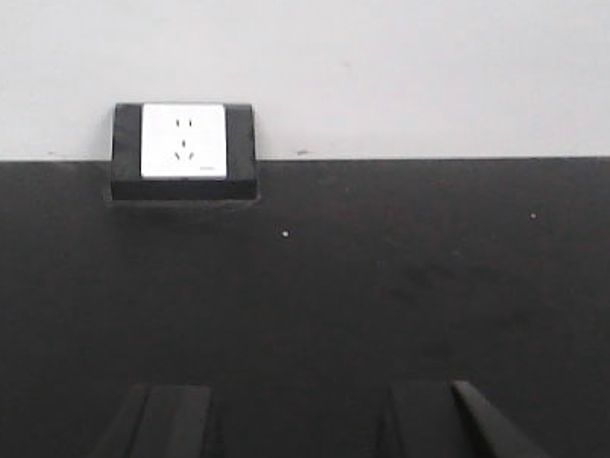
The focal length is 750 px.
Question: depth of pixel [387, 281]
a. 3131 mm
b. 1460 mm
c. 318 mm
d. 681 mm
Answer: d. 681 mm

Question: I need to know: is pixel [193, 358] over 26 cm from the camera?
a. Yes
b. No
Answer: a. Yes

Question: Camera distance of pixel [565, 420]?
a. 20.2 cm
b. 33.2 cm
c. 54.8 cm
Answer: c. 54.8 cm

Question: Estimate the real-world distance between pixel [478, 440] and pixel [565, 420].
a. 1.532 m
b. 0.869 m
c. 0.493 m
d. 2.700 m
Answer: c. 0.493 m

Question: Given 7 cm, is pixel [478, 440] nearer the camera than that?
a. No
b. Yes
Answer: a. No

